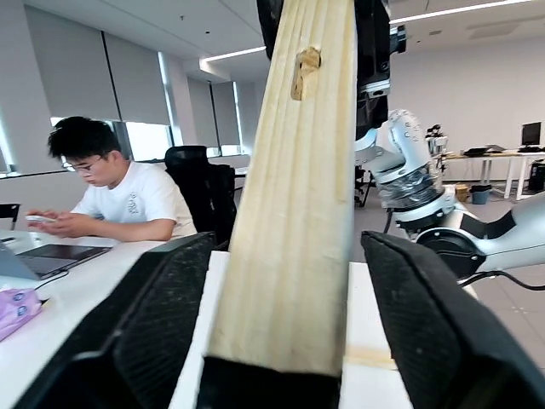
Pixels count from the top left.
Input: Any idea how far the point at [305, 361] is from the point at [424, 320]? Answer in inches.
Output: approximately 1.3 inches
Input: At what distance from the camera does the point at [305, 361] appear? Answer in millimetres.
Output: approximately 68 millimetres
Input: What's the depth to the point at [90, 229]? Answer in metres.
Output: approximately 0.963 metres
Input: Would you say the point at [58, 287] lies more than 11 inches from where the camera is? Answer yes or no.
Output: yes
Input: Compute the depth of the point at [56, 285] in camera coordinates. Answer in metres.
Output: approximately 0.698 metres
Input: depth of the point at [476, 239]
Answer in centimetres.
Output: approximately 33.4 centimetres
